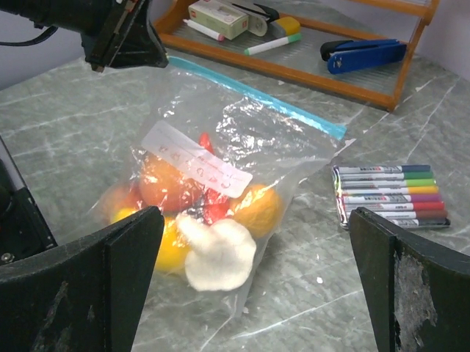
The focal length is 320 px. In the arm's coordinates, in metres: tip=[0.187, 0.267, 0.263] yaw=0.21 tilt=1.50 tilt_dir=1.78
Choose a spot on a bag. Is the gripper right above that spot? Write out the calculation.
Bag: pixel (191, 150)
Spot straight below the gripper: (262, 324)
Offset right in the picture ≈ -0.084 m
Offset up in the picture ≈ 0.167 m
Picture right, in the arm's axes = (cos(yaw), sin(yaw)) = (cos(0.21), sin(0.21)) = (0.978, 0.208)
Picture up, in the arm's axes = (-sin(yaw), cos(yaw)) = (-0.208, 0.978)
Move = offset right · picture right + offset up · picture up = -0.084 · (0.978, 0.208) + 0.167 · (-0.208, 0.978) = (-0.117, 0.146) m
Target = tip + move = (0.187, 0.267) + (-0.117, 0.146) = (0.070, 0.413) m
Length of the move = √((-0.117)² + 0.146²) = 0.187 m
Lined up (within 0.02 m)? 0.187 ≥ 0.02, so no
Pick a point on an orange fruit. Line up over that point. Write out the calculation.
Orange fruit: pixel (258, 207)
Spot straight below the gripper: (262, 324)
Offset right in the picture ≈ -0.006 m
Offset up in the picture ≈ 0.111 m
Picture right, in the arm's axes = (cos(yaw), sin(yaw)) = (cos(0.21), sin(0.21)) = (0.978, 0.208)
Picture up, in the arm's axes = (-sin(yaw), cos(yaw)) = (-0.208, 0.978)
Move = offset right · picture right + offset up · picture up = -0.006 · (0.978, 0.208) + 0.111 · (-0.208, 0.978) = (-0.029, 0.107) m
Target = tip + move = (0.187, 0.267) + (-0.029, 0.107) = (0.158, 0.374) m
Length of the move = √((-0.029)² + 0.107²) = 0.111 m
Lined up already (within 0.02 m)? 0.111 ≥ 0.02, so no
